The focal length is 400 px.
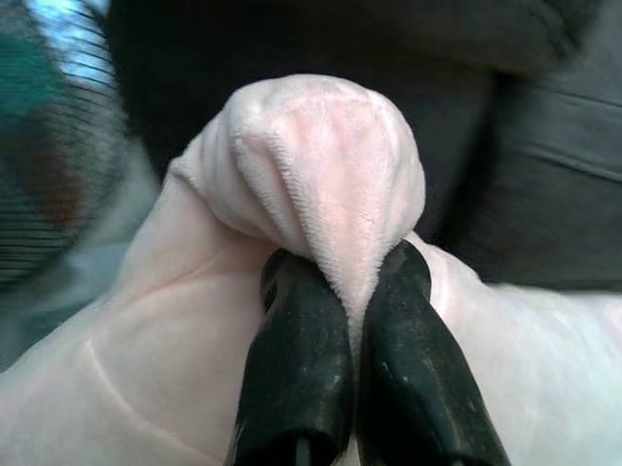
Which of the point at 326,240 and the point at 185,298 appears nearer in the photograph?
the point at 326,240

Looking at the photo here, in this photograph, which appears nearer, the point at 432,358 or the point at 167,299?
the point at 432,358

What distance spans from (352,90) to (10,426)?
135 mm

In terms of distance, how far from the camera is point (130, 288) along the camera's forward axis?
118 millimetres

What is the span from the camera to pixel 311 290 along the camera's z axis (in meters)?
0.07

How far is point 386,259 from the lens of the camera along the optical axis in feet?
0.23

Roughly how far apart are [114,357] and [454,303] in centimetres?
10.1

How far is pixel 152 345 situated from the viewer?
111 millimetres

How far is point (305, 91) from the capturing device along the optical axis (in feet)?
0.26

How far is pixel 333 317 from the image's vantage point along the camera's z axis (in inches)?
2.47

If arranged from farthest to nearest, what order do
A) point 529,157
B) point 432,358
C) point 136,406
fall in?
1. point 529,157
2. point 136,406
3. point 432,358

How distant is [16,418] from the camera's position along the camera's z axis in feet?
0.38

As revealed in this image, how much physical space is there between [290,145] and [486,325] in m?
0.09

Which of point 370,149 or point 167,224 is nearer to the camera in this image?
point 370,149

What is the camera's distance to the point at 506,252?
0.976ft

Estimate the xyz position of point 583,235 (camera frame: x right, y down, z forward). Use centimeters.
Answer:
(19.5, 0.5, 28.3)

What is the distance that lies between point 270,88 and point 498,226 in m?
0.24

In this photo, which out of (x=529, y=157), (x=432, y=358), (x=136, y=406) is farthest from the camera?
(x=529, y=157)

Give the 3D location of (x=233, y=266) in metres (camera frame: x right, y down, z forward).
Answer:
(-0.023, 0.011, 0.113)

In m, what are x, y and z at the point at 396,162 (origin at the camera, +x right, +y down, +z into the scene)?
(0.016, -0.013, 0.076)

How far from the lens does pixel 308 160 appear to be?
0.235ft

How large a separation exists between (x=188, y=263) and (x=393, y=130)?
0.07m
